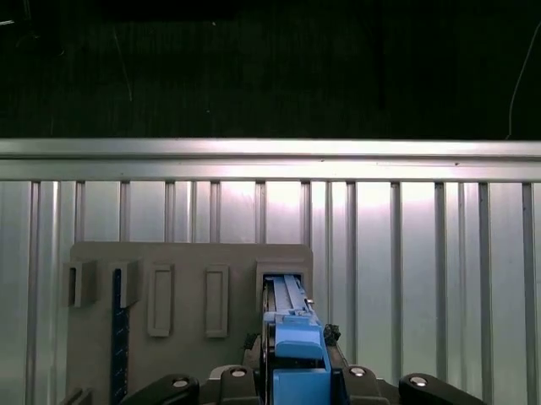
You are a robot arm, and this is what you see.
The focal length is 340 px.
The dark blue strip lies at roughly 26.6 centimeters from the camera.
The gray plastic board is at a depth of 27.7 centimeters.
